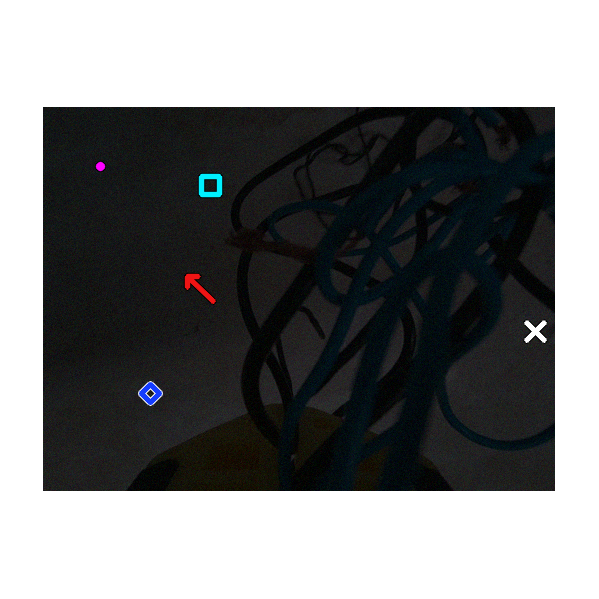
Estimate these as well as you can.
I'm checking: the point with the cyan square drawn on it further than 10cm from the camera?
yes
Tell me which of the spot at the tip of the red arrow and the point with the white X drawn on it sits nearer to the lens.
spot at the tip of the red arrow
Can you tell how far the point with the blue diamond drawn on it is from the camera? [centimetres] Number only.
17.1
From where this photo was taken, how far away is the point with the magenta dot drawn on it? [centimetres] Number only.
16.4
